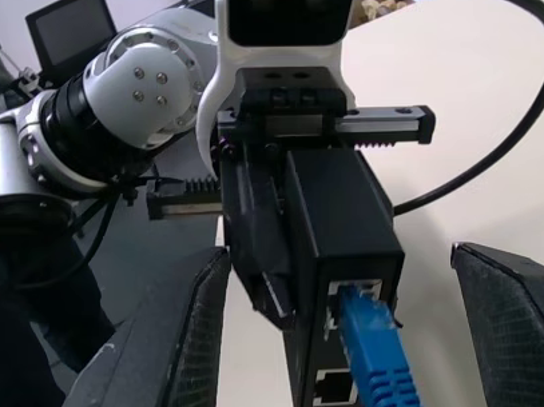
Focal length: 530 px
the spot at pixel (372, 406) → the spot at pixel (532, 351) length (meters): 0.034
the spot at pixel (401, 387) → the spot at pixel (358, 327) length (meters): 0.018
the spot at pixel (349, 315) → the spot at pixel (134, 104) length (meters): 0.193
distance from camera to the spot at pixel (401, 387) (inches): 3.7
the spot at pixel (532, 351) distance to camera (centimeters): 7.0
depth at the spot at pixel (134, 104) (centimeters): 27.0
